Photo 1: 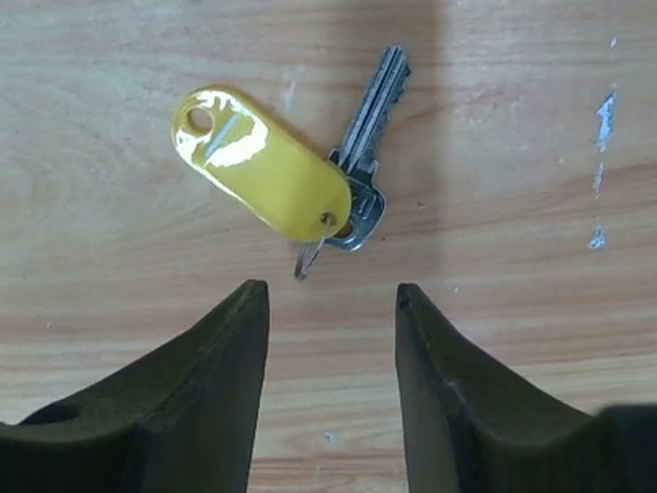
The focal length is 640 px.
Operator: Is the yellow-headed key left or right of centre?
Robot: left
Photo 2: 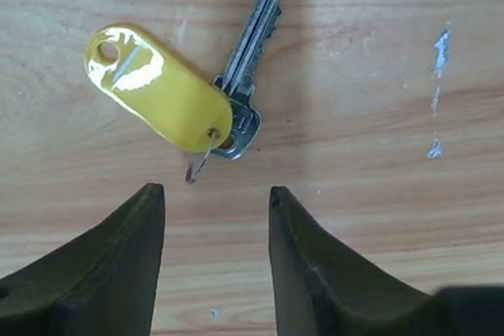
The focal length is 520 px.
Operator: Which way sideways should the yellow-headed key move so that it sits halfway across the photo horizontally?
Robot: right
